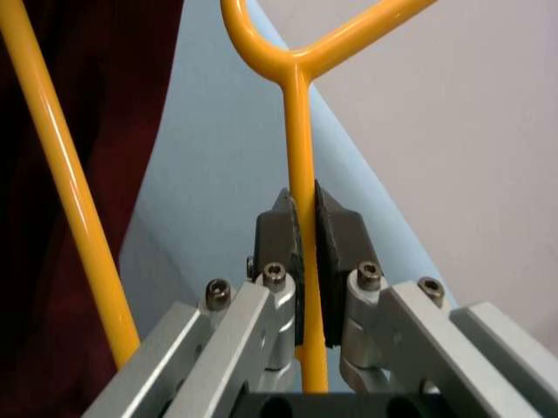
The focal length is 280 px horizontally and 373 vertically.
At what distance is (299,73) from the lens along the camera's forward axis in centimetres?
11.8

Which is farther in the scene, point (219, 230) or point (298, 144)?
point (219, 230)

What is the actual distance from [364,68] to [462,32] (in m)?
0.17

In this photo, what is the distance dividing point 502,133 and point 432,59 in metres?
0.16

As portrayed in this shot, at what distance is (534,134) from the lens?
497mm

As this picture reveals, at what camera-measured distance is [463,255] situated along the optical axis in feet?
1.82

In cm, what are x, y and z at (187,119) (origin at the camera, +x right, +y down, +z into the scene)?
(-16.8, -13.0, 53.7)

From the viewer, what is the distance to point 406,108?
544 mm

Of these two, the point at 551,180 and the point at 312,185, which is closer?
the point at 312,185

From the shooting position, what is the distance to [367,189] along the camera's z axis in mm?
506

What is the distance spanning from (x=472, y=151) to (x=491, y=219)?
0.344ft

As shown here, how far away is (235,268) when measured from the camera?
1.792 feet

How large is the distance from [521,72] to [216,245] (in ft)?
1.95

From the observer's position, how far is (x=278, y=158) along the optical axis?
514 millimetres

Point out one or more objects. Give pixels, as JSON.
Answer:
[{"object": "yellow hanger", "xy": [299, 131]}]

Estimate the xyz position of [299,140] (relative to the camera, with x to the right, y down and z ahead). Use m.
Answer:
(0.010, -0.022, 0.120)

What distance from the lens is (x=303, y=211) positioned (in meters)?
0.12
